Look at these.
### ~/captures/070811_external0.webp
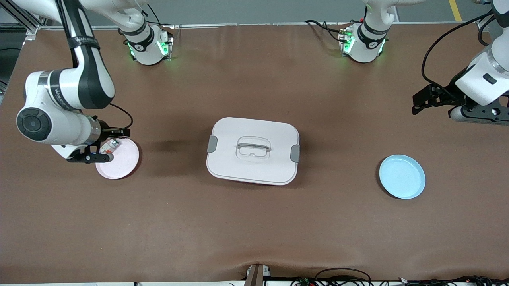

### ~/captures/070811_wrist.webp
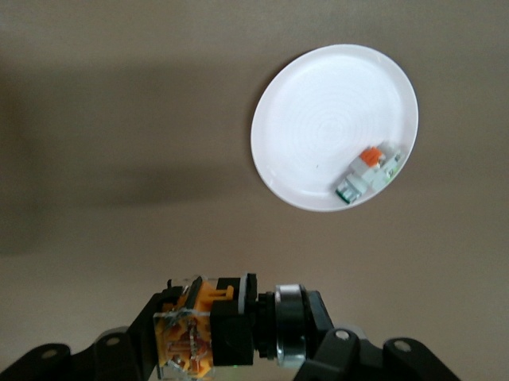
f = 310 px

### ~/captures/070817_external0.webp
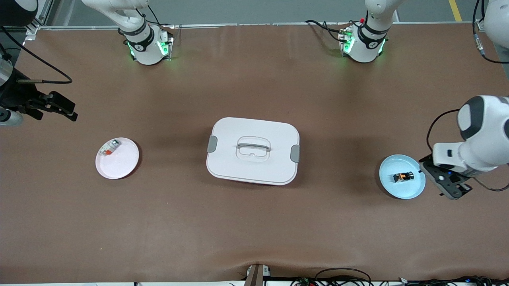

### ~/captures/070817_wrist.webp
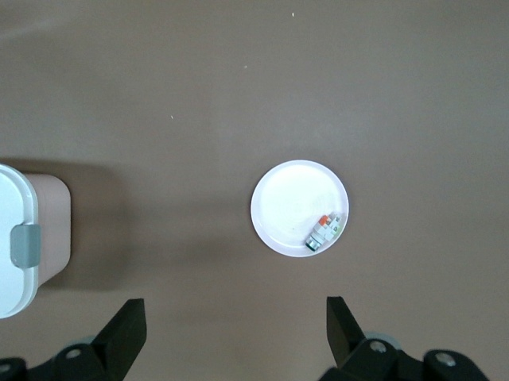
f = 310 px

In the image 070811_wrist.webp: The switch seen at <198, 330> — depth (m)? 0.123
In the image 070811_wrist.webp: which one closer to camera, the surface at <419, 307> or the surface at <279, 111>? surface at <279, 111>
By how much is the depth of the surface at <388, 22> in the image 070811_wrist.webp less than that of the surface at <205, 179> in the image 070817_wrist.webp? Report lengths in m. 0.288
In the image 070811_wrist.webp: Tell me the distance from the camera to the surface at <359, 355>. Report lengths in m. 0.104
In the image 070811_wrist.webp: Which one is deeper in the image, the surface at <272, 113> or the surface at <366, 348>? surface at <272, 113>
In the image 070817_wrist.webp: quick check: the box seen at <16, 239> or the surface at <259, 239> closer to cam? box seen at <16, 239>
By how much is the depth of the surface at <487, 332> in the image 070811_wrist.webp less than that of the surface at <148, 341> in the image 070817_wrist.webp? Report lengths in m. 0.104
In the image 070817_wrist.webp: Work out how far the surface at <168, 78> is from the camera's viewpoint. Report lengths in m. 0.579
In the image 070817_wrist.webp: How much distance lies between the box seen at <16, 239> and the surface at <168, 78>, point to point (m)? 0.365
